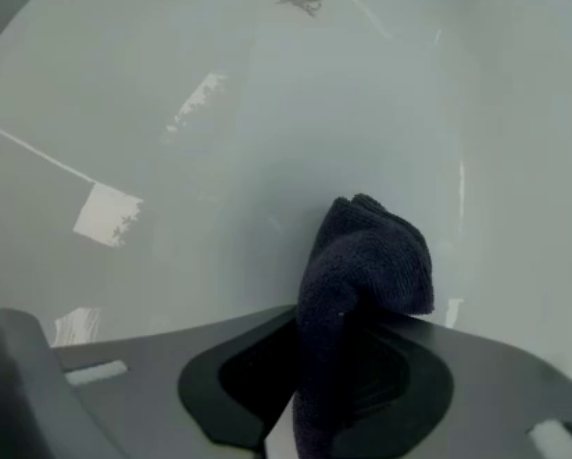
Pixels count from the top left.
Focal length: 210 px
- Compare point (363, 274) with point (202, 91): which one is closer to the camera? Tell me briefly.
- Point (363, 274) is nearer the lens.
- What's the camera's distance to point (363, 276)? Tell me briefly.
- Estimated at 8.0 cm.
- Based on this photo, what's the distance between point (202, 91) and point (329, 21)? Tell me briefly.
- It comes to 12.4 cm.
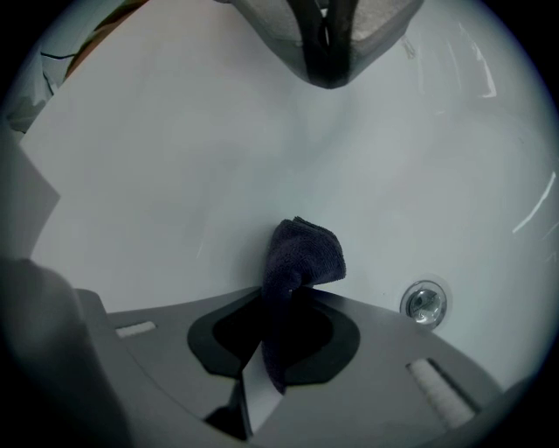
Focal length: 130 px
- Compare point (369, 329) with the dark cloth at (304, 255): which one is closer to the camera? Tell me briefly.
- Point (369, 329) is nearer the lens.
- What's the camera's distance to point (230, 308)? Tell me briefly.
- Estimated at 6.5 cm.
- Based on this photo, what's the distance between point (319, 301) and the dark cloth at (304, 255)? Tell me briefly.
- It comes to 3.1 cm.
